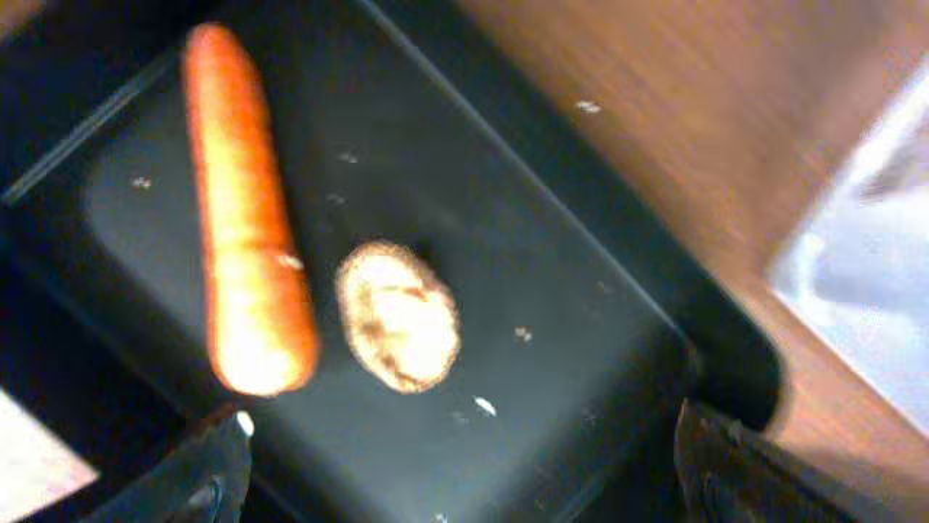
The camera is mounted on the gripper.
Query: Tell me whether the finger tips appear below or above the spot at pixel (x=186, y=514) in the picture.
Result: above
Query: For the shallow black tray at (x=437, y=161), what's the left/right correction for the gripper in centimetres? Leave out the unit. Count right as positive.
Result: -1.1
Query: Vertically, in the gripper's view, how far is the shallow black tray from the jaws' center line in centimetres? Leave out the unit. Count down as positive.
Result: -2.4
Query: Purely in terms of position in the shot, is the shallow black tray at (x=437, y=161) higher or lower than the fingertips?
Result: higher
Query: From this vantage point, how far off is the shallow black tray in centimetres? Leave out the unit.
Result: 19.5
